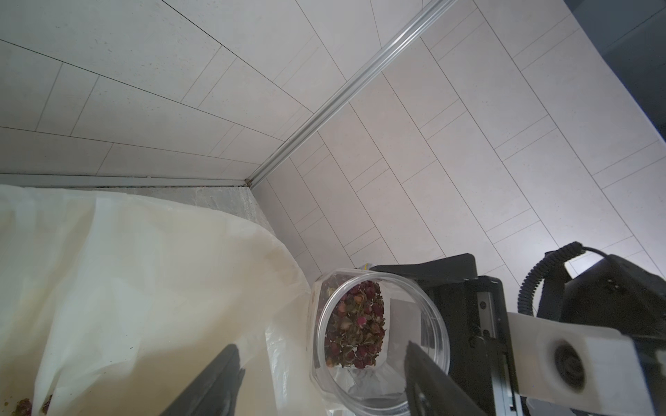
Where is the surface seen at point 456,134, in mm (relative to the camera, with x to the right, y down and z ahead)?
(359, -212, 628)

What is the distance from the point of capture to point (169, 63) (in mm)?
361

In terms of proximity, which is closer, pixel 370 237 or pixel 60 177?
pixel 60 177

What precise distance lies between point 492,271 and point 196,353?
71.3 centimetres

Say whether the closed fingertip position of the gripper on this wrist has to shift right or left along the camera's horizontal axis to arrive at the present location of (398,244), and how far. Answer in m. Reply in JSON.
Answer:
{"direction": "right", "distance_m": 0.232}

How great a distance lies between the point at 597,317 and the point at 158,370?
1.306ft

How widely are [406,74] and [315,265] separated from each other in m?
0.624

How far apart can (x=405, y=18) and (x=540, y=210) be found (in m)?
0.561

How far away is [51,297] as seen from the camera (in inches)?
6.22

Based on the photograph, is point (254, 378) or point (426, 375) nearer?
point (426, 375)

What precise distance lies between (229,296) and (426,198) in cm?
59.3

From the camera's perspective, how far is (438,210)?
2.201 feet

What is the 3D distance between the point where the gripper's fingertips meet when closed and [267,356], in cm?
17.6

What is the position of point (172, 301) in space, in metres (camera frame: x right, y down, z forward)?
(-0.158, 0.081, 0.245)

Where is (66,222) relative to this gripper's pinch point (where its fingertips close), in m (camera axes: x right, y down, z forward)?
(-0.147, -0.048, 0.038)

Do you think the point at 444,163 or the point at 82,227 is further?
the point at 444,163

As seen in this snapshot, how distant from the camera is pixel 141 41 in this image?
1.043 feet

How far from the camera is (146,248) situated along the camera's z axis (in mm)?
193

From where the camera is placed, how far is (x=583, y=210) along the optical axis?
1.811ft

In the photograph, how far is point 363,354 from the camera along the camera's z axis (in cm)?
17.8

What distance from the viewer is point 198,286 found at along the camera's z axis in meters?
0.252

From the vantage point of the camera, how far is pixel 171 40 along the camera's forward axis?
337mm

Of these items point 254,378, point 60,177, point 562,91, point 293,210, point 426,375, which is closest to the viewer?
point 426,375

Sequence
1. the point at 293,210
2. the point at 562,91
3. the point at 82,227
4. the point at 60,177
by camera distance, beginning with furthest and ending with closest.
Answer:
the point at 293,210, the point at 562,91, the point at 60,177, the point at 82,227

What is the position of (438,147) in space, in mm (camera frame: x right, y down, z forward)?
(321, -184, 649)

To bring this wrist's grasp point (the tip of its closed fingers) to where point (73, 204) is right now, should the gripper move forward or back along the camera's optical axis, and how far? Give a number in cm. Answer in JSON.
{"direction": "forward", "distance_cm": 3.7}

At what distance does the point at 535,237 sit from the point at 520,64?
1.313ft
